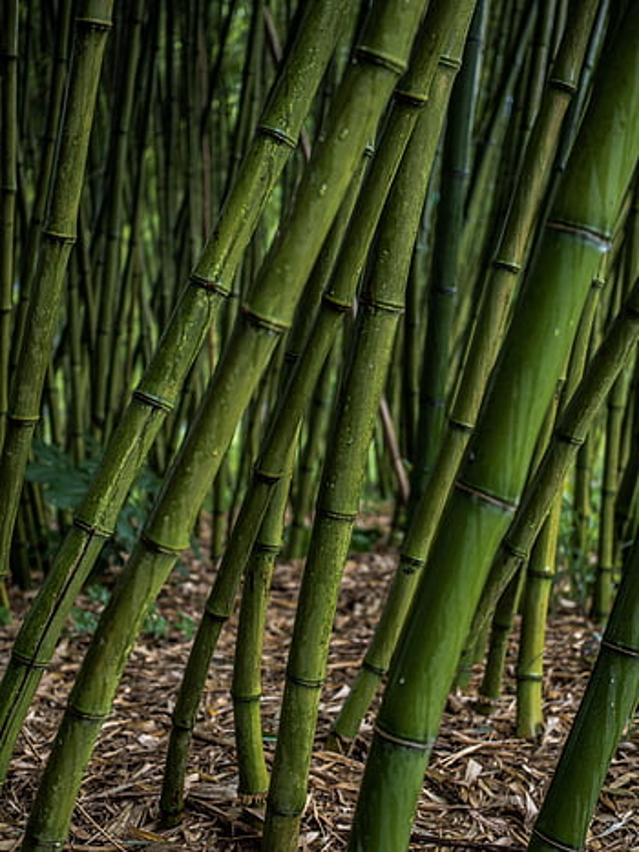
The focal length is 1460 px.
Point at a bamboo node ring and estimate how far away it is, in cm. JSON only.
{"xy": [581, 234], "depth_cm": 128.0}
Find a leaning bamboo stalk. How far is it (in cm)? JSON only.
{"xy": [351, 449], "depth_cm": 163.9}
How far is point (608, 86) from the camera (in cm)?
127.3
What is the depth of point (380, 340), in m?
1.60
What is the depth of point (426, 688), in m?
1.35
